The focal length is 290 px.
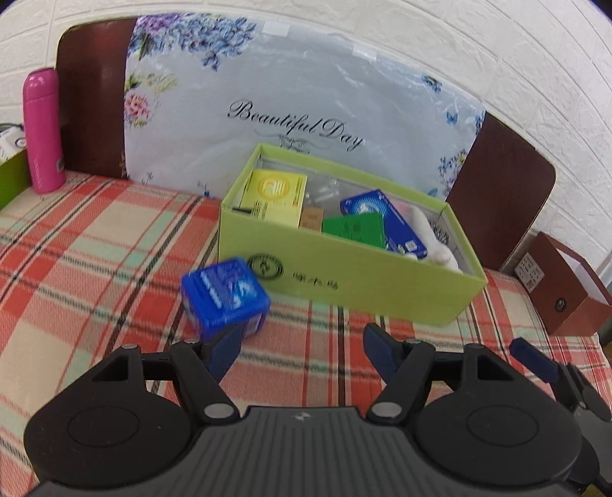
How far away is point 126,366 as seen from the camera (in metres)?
0.078

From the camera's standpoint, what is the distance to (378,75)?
0.278 m

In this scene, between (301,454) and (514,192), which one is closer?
(301,454)

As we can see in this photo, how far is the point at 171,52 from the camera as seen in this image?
0.830 ft

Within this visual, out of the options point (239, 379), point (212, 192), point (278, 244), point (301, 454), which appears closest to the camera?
point (301, 454)

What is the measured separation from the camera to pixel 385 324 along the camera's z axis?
0.970 feet

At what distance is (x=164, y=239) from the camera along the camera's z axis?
298 millimetres

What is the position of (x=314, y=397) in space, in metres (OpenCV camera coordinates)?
(0.010, 0.116, 0.217)

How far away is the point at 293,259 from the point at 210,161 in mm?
206

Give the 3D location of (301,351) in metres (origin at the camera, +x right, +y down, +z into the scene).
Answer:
(-0.001, 0.084, 0.247)

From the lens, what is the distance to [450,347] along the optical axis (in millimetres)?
296

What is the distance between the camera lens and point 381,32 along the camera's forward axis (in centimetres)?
25.8

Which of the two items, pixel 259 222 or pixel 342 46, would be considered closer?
pixel 259 222

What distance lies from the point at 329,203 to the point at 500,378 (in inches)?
13.11

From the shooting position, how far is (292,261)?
0.843 feet

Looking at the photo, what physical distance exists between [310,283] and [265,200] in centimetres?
10.0

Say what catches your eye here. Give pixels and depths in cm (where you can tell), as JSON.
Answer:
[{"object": "small blue box", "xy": [224, 296], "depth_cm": 20.4}, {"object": "green carton", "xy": [354, 228], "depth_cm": 28.3}, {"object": "pink bottle", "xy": [42, 130]}, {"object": "yellow carton", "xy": [277, 195], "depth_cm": 30.1}, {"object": "plaid bedcover", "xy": [96, 249], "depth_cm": 25.7}, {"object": "green box", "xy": [344, 283], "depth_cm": 27.0}]

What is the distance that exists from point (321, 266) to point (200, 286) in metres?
0.109
